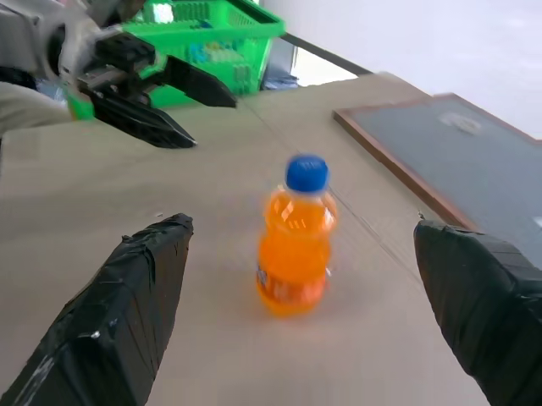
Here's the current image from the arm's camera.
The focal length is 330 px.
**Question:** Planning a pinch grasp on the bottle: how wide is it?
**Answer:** roughly 4.8 centimetres

